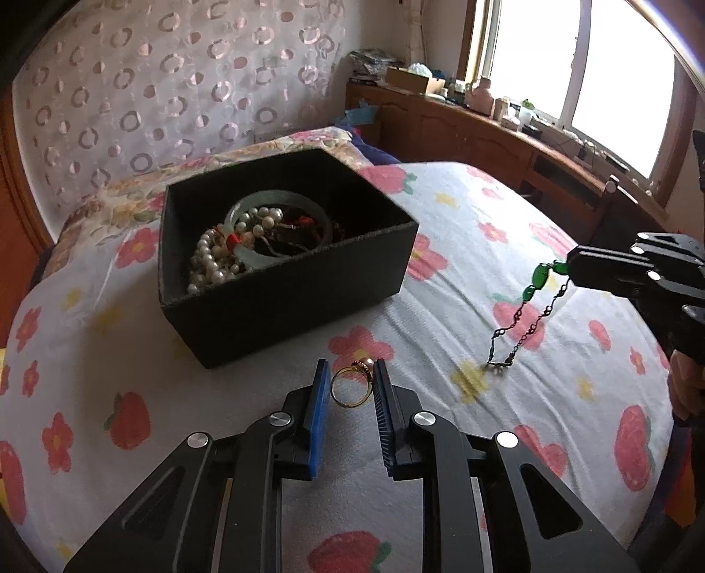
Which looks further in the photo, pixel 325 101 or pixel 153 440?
pixel 325 101

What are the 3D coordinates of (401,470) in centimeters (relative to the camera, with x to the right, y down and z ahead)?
(1.4, 4.9, 6.6)

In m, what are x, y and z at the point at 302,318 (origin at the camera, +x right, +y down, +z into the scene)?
(-0.025, 0.010, 0.138)

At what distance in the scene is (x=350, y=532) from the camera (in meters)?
0.086

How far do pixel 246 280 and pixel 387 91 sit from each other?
1879mm

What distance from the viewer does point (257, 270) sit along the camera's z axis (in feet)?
0.329

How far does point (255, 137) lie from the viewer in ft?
5.279

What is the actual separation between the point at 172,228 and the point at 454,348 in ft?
0.621

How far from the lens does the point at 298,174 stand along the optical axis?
7.77 inches

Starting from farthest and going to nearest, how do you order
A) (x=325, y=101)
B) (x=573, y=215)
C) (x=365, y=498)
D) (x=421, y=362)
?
(x=325, y=101) > (x=573, y=215) > (x=421, y=362) > (x=365, y=498)

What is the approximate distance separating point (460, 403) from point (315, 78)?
83.91 inches

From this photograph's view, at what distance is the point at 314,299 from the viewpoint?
13.2cm

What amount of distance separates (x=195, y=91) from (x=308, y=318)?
6.228 ft

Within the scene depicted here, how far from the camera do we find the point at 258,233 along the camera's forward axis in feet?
0.505

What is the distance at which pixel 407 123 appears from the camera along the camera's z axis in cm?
138.9

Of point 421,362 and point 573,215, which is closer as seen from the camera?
point 421,362

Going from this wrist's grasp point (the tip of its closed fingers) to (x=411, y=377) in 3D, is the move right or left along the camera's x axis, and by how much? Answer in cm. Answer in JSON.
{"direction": "right", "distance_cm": 3.2}

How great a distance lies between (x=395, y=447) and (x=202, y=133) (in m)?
2.004

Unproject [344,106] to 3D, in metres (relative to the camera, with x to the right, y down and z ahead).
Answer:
(-0.059, -1.521, 1.741)

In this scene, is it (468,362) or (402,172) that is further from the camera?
(402,172)

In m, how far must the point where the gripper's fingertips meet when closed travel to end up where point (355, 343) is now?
0.022

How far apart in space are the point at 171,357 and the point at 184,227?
0.097 metres

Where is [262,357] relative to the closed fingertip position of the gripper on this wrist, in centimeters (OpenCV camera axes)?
(-4.8, -0.3, 0.9)

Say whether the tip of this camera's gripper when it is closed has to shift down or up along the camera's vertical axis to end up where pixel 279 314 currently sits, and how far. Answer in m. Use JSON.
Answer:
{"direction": "up", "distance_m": 0.028}

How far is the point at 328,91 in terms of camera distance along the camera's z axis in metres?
1.582

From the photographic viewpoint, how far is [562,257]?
0.235 metres

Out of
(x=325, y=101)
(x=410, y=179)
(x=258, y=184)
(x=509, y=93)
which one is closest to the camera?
(x=258, y=184)
